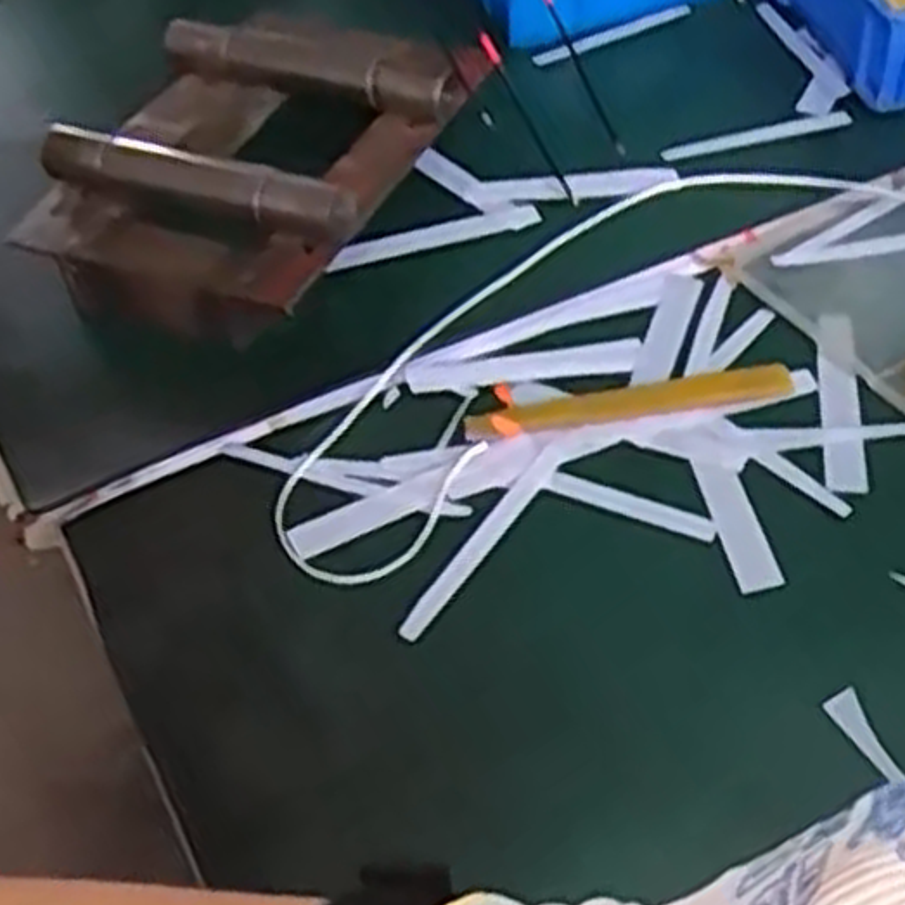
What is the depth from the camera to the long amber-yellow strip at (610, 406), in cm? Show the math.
Edges: (464, 427), (794, 379)
True size across the view ≈ 13.0 cm
Apparent size = √((794 - 464)² + (427 - 379)²) = 333 px
Focal length ≈ 1270 px
Depth = focal length × true size / apparent size = 1270 × 13.0 / 333 = 49.6 cm
